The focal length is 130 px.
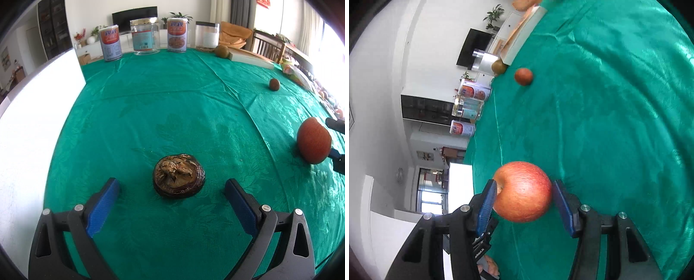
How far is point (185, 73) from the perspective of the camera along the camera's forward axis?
245mm

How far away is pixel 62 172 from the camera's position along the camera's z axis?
0.117 m

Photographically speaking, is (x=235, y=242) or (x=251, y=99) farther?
(x=251, y=99)

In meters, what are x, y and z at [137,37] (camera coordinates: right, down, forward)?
(-0.098, -0.314, 0.298)

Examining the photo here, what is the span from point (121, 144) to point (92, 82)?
219mm

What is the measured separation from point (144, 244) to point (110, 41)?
45.6 centimetres

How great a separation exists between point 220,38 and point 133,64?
2.008 m

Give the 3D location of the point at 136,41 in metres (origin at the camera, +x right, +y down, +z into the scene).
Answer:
(-0.106, -0.309, 0.312)

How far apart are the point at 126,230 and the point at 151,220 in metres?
0.024

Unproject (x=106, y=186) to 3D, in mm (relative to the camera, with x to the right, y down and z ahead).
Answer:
(-51, 35, 93)

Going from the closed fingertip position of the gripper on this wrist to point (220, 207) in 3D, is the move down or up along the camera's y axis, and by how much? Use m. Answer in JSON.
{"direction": "down", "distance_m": 0.022}

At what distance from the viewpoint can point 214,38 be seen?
325mm

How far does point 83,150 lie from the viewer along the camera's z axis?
135 millimetres

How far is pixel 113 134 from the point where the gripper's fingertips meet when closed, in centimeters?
8.4

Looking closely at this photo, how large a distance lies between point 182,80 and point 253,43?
2.401 meters

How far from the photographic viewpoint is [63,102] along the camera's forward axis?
0.543 feet

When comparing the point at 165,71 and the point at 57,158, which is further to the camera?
the point at 165,71

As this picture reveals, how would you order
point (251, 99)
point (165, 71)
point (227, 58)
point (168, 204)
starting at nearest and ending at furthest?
1. point (168, 204)
2. point (251, 99)
3. point (165, 71)
4. point (227, 58)

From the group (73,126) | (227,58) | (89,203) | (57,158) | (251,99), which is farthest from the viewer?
(227,58)

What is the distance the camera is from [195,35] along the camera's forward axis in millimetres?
365

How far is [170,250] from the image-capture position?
0.258 ft

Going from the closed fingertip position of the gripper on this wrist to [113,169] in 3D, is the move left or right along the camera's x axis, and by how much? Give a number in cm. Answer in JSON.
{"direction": "left", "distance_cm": 5.7}

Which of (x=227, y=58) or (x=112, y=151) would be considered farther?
(x=227, y=58)

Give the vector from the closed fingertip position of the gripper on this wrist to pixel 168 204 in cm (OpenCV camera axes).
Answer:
(-0.1, 1.8, -2.8)

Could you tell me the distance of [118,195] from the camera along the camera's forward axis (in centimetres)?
10.5

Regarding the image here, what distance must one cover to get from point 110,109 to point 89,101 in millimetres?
65

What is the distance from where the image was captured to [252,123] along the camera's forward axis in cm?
15.9
